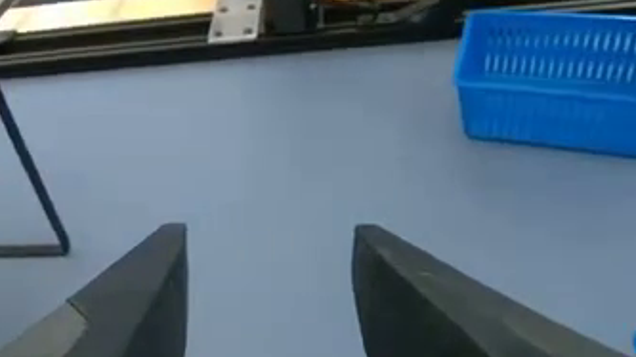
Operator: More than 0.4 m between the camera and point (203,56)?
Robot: yes
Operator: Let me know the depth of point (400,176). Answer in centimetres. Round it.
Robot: Depth: 47 cm.
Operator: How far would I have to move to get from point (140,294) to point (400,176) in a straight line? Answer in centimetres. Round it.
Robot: I'd say 40 cm.
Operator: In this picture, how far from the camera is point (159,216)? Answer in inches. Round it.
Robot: Around 18 in.
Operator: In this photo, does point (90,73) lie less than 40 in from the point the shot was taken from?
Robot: yes
